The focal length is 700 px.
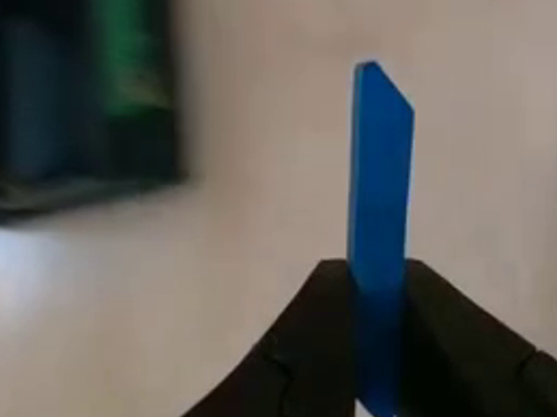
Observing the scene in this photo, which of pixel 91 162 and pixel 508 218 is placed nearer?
pixel 508 218

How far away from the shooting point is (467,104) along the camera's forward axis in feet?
0.52

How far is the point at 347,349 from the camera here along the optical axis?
0.245 ft

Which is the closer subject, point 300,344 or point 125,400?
point 300,344

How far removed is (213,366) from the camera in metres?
0.20

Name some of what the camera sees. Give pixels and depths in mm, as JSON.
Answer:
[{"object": "small blue block", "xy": [379, 235], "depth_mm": 96}]

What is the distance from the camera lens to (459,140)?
160 mm

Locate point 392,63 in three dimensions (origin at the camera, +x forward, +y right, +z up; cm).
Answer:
(17.0, 2.8, 3.6)

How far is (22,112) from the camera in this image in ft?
0.74

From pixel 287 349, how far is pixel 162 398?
14.3cm

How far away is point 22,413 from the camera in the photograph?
0.24 metres

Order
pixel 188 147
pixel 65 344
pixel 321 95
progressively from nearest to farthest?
pixel 321 95, pixel 188 147, pixel 65 344

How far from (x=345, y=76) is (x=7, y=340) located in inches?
6.16

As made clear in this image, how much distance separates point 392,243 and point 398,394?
0.073ft

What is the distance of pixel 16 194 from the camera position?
22.9cm

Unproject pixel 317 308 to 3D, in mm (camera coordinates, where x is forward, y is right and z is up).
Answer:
(86, 5, -12)

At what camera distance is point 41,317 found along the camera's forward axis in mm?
240

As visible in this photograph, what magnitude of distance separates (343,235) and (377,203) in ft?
0.26
